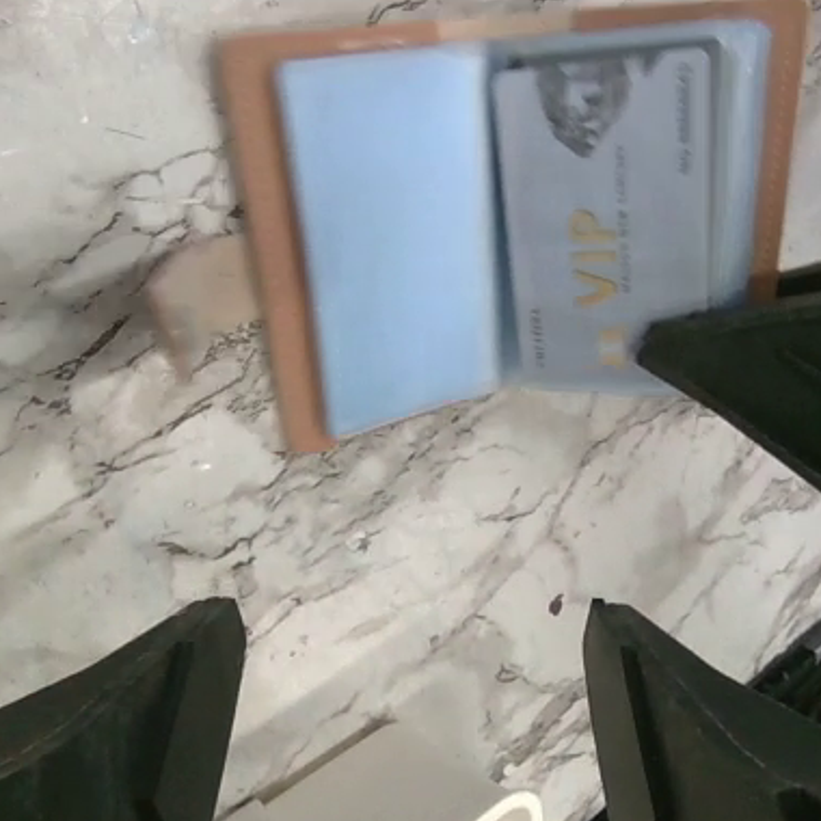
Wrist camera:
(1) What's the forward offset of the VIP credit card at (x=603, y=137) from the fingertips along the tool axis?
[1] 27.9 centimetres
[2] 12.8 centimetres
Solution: 2
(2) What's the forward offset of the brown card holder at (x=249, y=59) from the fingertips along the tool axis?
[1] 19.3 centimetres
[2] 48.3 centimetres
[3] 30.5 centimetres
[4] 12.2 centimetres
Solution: 4
